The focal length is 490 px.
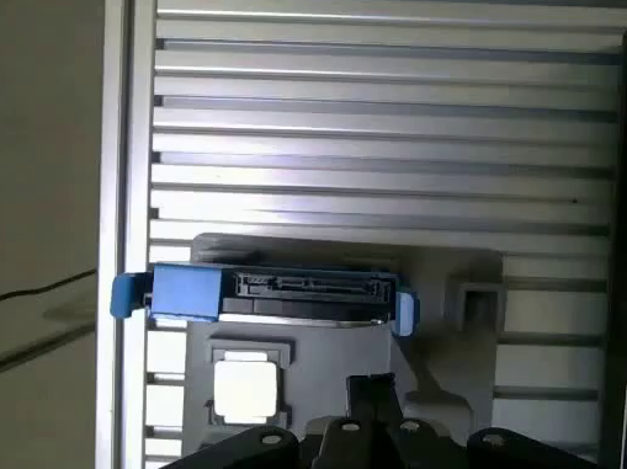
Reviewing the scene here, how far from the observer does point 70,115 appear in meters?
1.226

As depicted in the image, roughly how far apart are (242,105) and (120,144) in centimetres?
9.2

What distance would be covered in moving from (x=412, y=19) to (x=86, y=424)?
1.239 metres

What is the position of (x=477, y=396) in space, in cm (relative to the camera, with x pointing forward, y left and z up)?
(33.5, -11.5, -11.4)

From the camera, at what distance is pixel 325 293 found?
191mm

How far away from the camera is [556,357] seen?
0.337 metres

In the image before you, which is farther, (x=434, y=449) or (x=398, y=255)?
(x=398, y=255)

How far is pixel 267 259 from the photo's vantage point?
343mm

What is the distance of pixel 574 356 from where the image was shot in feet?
1.102

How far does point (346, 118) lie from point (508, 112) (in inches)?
4.44

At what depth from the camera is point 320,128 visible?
13.58 inches

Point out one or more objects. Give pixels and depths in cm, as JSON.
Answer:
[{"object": "disk", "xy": [295, 292], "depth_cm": 19.0}]

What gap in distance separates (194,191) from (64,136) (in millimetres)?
1045

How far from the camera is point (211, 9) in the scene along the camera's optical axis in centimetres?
35.3

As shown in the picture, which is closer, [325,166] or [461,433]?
[461,433]

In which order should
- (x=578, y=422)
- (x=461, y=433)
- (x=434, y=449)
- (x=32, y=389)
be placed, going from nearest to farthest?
(x=434, y=449) < (x=461, y=433) < (x=578, y=422) < (x=32, y=389)

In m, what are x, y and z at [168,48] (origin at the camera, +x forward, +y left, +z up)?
(0.357, 0.104, 0.134)

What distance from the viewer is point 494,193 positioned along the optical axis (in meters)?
0.338
